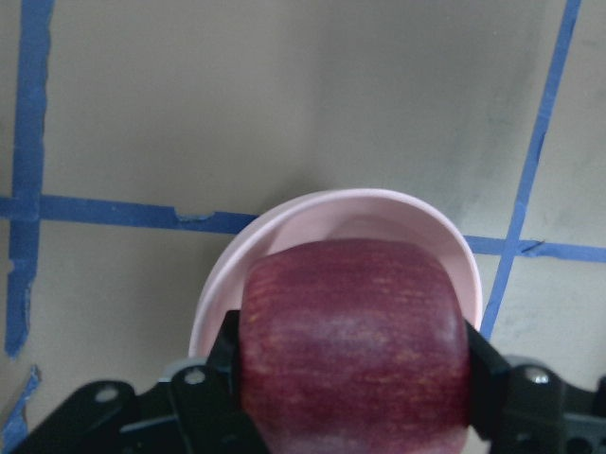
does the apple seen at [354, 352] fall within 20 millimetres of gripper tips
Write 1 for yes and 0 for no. 0
